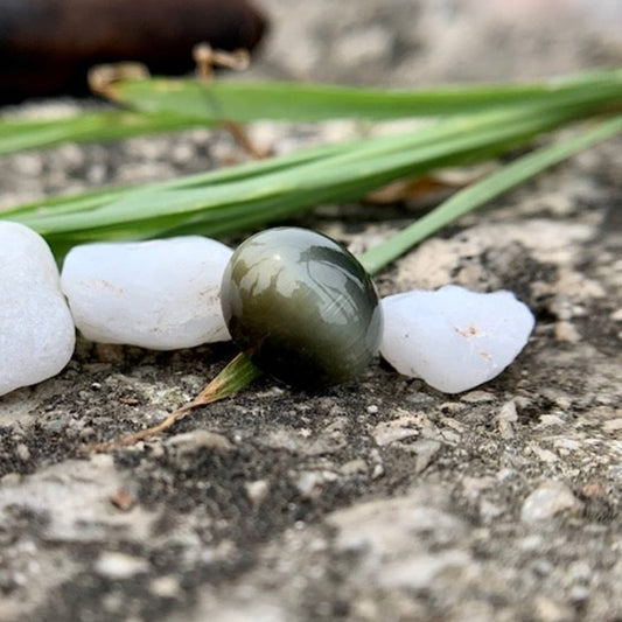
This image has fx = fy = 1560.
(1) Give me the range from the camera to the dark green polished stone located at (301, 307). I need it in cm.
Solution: 13.6
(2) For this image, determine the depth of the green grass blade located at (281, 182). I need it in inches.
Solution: 6.6
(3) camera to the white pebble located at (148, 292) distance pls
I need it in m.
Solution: 0.146
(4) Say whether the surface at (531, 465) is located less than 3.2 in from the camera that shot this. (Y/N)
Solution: N
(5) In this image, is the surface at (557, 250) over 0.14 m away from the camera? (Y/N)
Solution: Y
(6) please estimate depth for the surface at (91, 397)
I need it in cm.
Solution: 14.1
